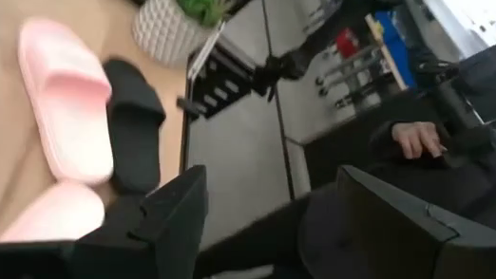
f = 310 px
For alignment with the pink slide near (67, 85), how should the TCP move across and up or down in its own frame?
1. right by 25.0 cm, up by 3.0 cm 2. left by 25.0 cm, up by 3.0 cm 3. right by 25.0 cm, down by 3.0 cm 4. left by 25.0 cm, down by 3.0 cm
4.
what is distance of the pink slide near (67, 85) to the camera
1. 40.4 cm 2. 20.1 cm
1.
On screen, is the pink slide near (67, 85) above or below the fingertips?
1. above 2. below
1.
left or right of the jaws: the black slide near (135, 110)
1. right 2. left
2.
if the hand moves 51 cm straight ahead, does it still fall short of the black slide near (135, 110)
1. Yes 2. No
2.
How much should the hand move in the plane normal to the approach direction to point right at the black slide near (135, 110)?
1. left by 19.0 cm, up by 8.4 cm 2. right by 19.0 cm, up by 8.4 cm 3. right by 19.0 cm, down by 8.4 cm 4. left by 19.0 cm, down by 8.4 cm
4.
